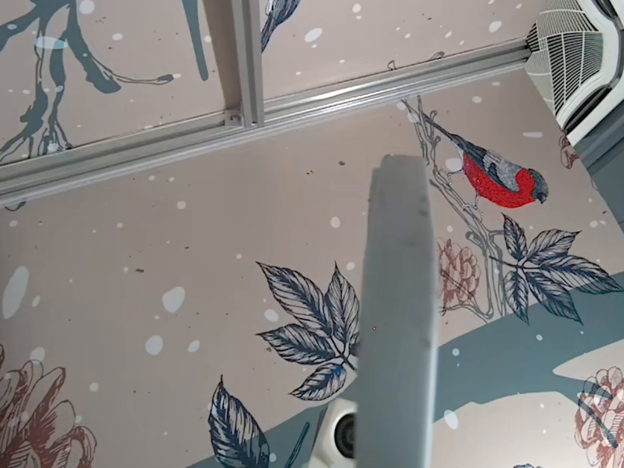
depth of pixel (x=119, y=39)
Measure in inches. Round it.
roughly 25 in
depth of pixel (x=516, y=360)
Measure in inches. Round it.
roughly 28 in
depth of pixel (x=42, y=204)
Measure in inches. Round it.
roughly 31 in
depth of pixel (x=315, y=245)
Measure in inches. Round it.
roughly 30 in
